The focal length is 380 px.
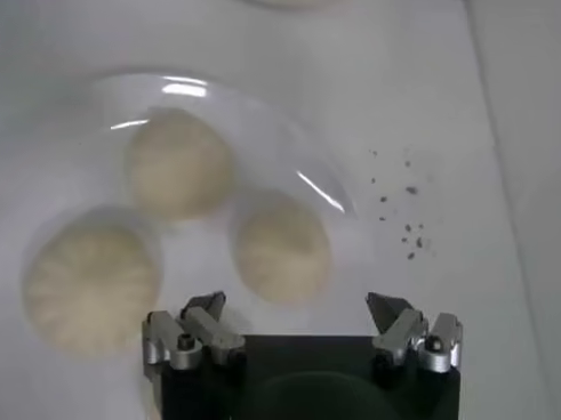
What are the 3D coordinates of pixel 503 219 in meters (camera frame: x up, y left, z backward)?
(-0.012, -0.276, -0.466)

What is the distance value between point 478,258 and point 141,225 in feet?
1.20

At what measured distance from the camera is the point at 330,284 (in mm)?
338

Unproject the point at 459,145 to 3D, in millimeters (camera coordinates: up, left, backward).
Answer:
(79, -221, -466)

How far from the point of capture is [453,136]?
1.524 ft

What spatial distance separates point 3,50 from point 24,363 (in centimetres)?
22.4

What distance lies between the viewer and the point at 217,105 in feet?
1.04

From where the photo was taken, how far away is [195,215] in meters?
0.30

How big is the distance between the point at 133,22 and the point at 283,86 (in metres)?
0.14

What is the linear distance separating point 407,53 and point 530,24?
0.14 metres

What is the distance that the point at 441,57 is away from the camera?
49.0 centimetres

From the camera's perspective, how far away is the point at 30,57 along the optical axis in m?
0.29

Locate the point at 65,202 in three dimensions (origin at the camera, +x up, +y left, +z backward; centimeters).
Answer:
(0.5, 15.1, -26.4)

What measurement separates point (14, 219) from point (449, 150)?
43.9 cm

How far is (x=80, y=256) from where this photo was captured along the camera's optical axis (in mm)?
263

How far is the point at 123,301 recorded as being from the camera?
269 millimetres

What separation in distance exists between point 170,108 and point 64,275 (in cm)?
14.6

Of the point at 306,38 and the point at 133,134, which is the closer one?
the point at 133,134

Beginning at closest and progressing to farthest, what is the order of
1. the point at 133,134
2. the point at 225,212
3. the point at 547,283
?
1. the point at 133,134
2. the point at 225,212
3. the point at 547,283

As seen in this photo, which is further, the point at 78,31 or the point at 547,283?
the point at 547,283

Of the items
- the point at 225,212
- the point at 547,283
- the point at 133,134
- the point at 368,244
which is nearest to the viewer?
the point at 133,134

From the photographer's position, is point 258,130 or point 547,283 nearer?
point 258,130

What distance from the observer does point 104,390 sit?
252mm
